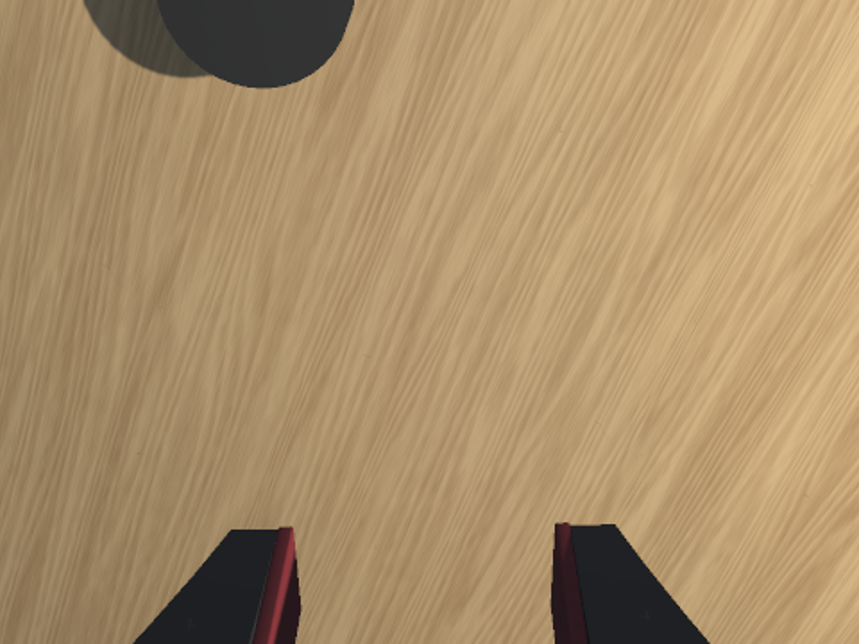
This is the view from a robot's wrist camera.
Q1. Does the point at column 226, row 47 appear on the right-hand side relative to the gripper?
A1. No.

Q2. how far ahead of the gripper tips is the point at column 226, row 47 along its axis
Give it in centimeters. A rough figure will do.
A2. 19 centimeters or so.

